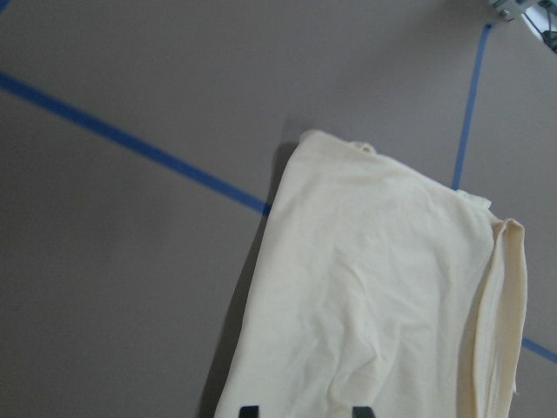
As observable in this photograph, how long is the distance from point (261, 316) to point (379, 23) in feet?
0.998

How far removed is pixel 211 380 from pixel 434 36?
40.5cm

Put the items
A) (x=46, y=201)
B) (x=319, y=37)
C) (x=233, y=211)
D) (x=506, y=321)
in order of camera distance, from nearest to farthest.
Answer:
(x=46, y=201) → (x=233, y=211) → (x=319, y=37) → (x=506, y=321)

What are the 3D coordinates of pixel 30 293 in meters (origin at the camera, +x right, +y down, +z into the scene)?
(-0.141, 0.046, 0.229)

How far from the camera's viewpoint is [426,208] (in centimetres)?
38.2

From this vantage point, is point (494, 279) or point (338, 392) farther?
point (494, 279)

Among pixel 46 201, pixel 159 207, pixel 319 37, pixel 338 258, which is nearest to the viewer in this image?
pixel 46 201

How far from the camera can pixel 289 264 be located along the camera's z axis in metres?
0.298

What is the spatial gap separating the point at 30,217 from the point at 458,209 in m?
0.365

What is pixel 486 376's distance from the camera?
0.377m

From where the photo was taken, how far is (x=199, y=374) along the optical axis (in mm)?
265

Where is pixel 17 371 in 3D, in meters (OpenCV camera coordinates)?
(-0.143, 0.088, 0.220)

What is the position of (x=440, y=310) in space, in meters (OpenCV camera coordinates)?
(0.146, 0.089, 0.364)

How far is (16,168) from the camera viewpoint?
23.7 cm

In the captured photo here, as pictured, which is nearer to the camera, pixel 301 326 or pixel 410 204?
pixel 301 326

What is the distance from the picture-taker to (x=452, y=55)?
1.456 ft

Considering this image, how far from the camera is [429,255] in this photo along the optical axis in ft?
1.218

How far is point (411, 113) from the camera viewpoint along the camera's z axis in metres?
0.398

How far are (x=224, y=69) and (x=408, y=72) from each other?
0.198 meters

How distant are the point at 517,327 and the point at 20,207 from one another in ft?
1.457

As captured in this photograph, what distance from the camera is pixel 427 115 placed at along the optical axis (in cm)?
40.9

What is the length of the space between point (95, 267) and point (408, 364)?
0.260 meters

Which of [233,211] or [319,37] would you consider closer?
[233,211]
